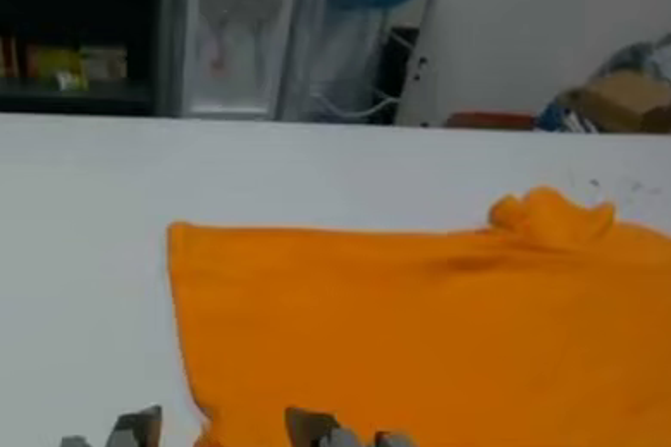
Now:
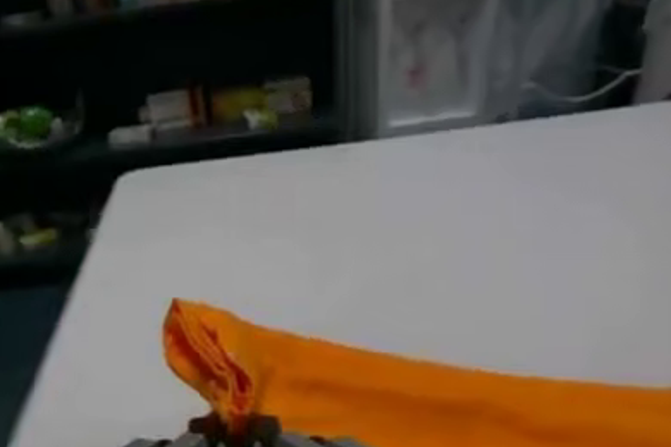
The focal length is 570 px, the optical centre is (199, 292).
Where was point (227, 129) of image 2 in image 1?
[40, 86]
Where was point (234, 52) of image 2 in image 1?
[54, 9]
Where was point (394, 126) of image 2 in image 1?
[196, 111]
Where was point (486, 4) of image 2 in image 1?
[281, 13]
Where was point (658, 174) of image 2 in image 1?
[295, 179]
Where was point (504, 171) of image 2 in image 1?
[189, 159]
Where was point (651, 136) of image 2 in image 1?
[310, 149]
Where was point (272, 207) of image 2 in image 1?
out of view
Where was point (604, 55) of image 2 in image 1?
[378, 81]
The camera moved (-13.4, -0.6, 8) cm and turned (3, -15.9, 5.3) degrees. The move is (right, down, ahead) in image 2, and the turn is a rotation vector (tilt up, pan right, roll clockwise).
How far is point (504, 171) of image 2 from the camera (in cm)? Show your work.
In image 1: (189, 159)
Lens distortion: small
With the camera's turn undone = (189, 159) rotated by (-3, 15.9, -5.3) degrees = (338, 181)
Parallax in x = 338 − 504 = -166 px
Pixels from centre = 338 − 199 = 139 px
Depth = (focal length × move right − pixels from centre × move ahead) / parallax = (570 × (-13.4) − 139 × 8) / (-166) = (-7638 − 1112) / (-166) = -8750 / (-166) = 52.7 cm
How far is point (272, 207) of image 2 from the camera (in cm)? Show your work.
In image 1: out of view, so can't triangulate
Depth by eye ≈ 53.3 cm
